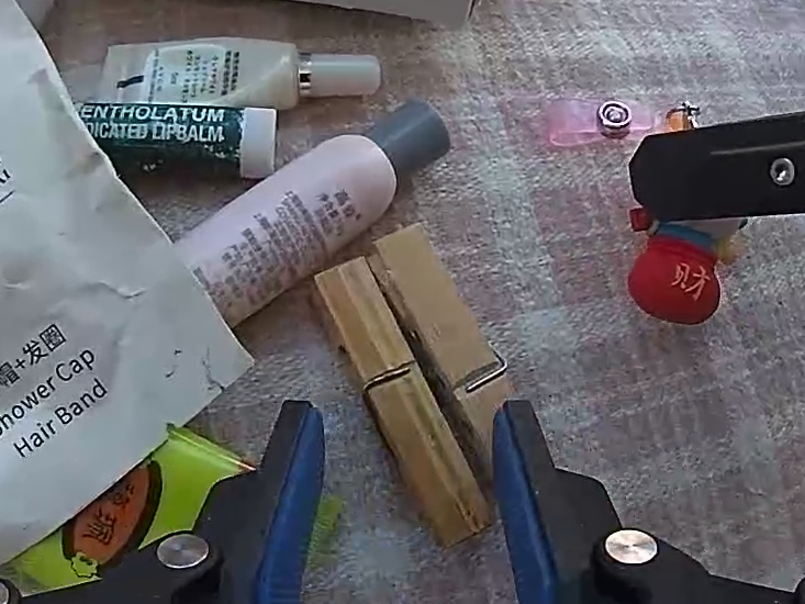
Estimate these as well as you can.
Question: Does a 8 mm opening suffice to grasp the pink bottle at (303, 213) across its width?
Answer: Nope

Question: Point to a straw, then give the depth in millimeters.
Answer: No straw in this image

